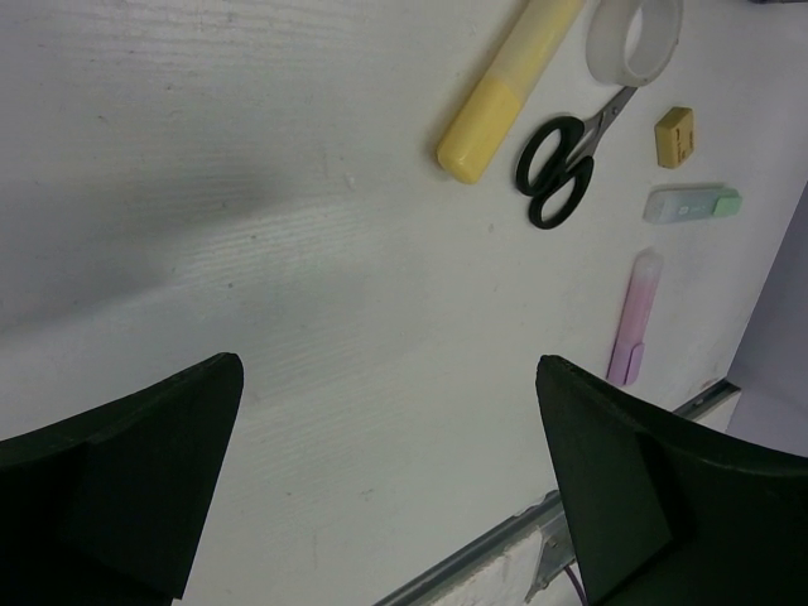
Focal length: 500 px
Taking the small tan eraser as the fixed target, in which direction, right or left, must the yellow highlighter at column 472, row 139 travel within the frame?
Right
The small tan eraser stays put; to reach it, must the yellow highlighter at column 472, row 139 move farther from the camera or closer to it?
Farther
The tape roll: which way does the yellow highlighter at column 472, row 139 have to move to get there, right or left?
Right
